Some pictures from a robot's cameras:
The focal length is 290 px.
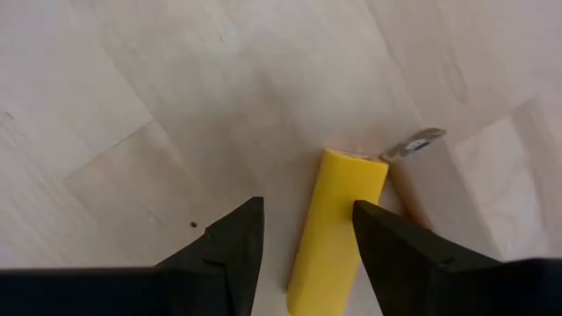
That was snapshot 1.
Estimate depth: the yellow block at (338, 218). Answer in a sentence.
The yellow block at (338, 218) has a depth from the camera of 114 mm.
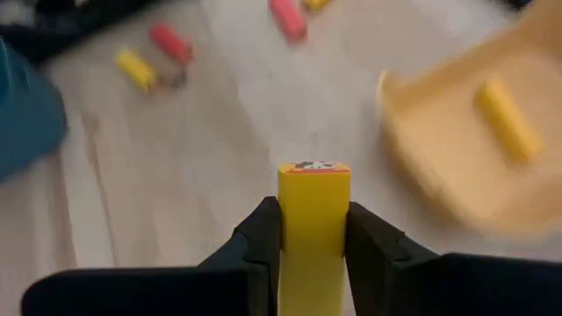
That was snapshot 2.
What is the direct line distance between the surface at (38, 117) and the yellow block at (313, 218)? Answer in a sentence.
A string stretched from the surface at (38, 117) to the yellow block at (313, 218) would measure 392 mm.
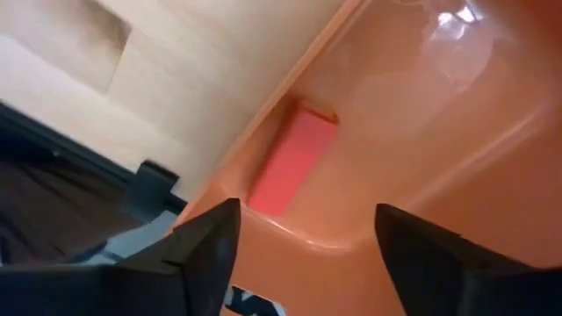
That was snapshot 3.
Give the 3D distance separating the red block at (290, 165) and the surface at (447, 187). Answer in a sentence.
The red block at (290, 165) and the surface at (447, 187) are 97 mm apart.
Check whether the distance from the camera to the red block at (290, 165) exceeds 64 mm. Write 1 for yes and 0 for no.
1
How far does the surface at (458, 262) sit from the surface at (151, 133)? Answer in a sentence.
The vector from the surface at (151, 133) to the surface at (458, 262) has a length of 166 mm.
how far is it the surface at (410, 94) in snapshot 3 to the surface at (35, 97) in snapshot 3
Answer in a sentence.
Measured in 3D, the distance from the surface at (410, 94) in snapshot 3 to the surface at (35, 97) in snapshot 3 is 210 mm.
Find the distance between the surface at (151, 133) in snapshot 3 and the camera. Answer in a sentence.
The photo places the surface at (151, 133) in snapshot 3 at a depth of 172 mm.
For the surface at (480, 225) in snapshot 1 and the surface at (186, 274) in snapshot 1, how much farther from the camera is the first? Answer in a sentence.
Along the optical axis, the surface at (480, 225) in snapshot 1 is offset behind the surface at (186, 274) in snapshot 1 by 83 mm.
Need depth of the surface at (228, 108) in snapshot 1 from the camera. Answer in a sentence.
The scene depth at the surface at (228, 108) in snapshot 1 is 114 mm.
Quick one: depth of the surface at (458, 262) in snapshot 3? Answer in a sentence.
Looking through the camera, the surface at (458, 262) in snapshot 3 is about 63 mm away.
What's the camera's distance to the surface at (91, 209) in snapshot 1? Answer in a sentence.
Relative to the camera, the surface at (91, 209) in snapshot 1 sits at a depth of 118 mm.
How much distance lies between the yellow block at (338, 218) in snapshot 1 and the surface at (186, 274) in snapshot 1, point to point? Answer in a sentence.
The direct distance between the yellow block at (338, 218) in snapshot 1 and the surface at (186, 274) in snapshot 1 works out to 83 mm.
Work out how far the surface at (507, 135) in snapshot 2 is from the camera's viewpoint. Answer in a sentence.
The surface at (507, 135) in snapshot 2 is at a depth of 248 mm.
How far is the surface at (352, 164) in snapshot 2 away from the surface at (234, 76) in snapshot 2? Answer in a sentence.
The distance of the surface at (352, 164) in snapshot 2 from the surface at (234, 76) in snapshot 2 is about 179 mm.
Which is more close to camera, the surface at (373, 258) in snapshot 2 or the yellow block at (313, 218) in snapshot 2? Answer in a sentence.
Looking at the surface at (373, 258) in snapshot 2 and the yellow block at (313, 218) in snapshot 2, the camera sits closer to the surface at (373, 258) in snapshot 2.
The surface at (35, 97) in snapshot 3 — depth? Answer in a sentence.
The distance from the camera to the surface at (35, 97) in snapshot 3 comes out to 165 mm.
